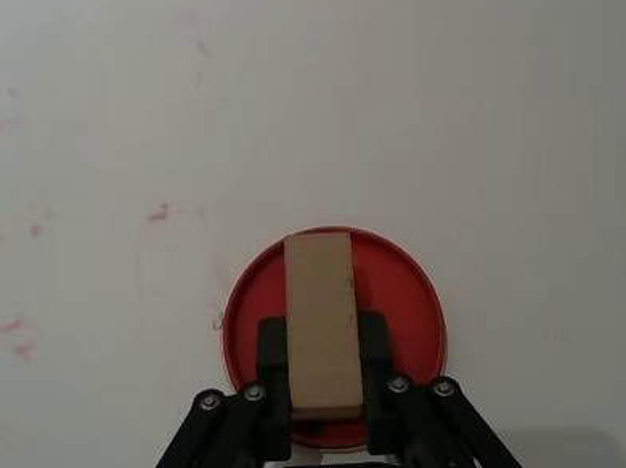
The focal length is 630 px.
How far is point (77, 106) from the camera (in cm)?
24.7
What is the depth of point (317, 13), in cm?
26.3
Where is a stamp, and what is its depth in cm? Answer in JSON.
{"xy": [320, 281], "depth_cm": 16.9}
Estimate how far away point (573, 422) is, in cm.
18.0
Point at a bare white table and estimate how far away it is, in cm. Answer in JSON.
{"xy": [562, 80], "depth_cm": 24.1}
